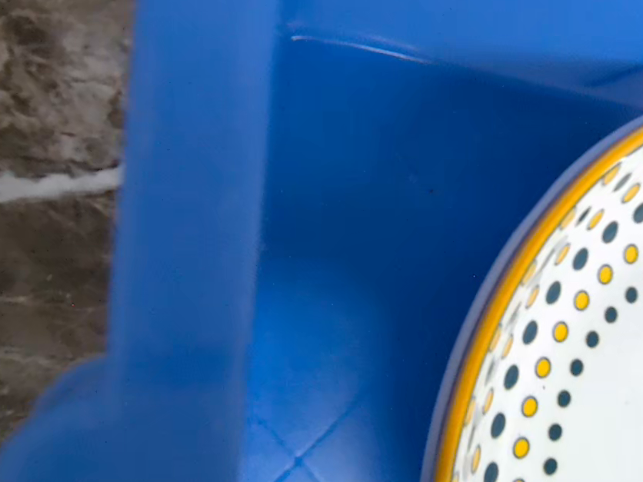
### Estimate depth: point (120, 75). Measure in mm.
Approx. 142 millimeters.

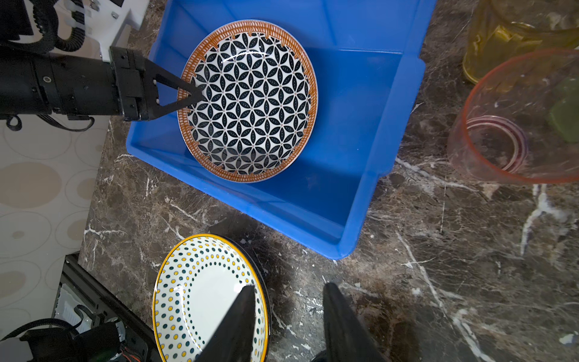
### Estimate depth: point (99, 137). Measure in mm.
Approx. 575 millimeters.

